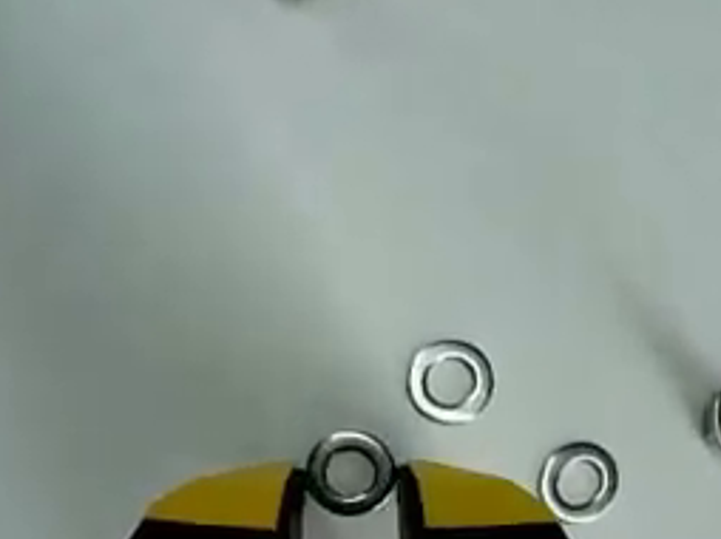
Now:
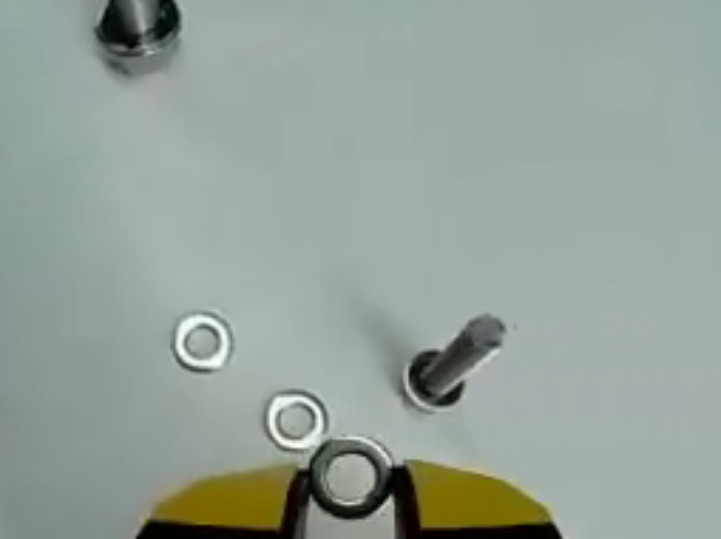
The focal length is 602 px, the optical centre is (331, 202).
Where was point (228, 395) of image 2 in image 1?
[485, 453]
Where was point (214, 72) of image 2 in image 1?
out of view
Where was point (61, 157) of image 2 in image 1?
[210, 110]
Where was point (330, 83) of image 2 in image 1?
[568, 9]
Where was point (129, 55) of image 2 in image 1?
out of view
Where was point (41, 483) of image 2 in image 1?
out of view
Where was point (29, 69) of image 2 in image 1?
out of view
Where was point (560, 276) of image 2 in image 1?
out of view
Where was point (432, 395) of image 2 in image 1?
out of view
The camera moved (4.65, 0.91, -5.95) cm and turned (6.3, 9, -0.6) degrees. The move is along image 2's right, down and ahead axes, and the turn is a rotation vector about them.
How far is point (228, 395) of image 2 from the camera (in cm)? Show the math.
Match in image 1: (485, 453)
Lens distortion: too large to triangulate
Depth ≈ 17.9 cm
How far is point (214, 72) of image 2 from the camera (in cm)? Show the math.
Match in image 1: out of view, so can't triangulate
Depth ≈ 24.3 cm
